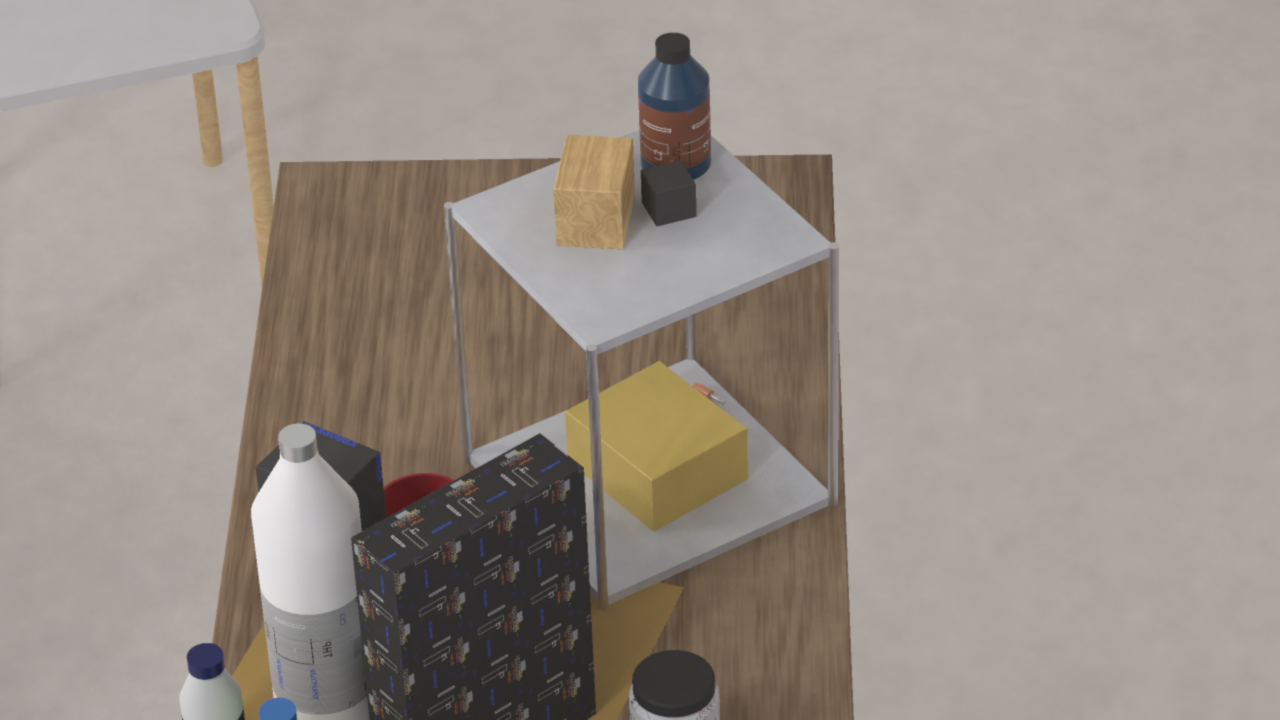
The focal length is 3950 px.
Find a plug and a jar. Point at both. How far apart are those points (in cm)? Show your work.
Plug: pixel (708, 392), depth ≈ 365.8 cm
Jar: pixel (674, 688), depth ≈ 320.4 cm
Offset in the image plane ≈ 23.9 cm
Depth offset = 365.8 − 320.4 = 45.4 cm
Total distance = √(offset in the image plane² + depth offset²) = √(23.9² + 45.4²) = 51.3 cm
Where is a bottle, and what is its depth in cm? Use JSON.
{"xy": [210, 687], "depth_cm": 321.9}
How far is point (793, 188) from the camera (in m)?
3.927
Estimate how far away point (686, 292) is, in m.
3.331
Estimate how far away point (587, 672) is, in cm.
332.6
